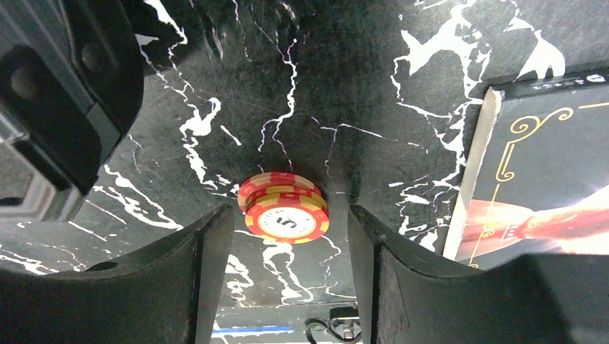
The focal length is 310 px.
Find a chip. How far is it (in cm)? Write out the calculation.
Position in the image: (286, 218)
Endpoints: (245, 218), (328, 218)
Size in pixels = 328 - 245 = 83 px
Real size: about 3.8 cm
Distance = focal length * real size / size in pixels = 310 * 3.8 / 83 = 14.2 cm
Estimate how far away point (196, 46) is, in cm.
9.3
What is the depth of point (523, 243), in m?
0.15
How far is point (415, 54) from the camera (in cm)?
9.3
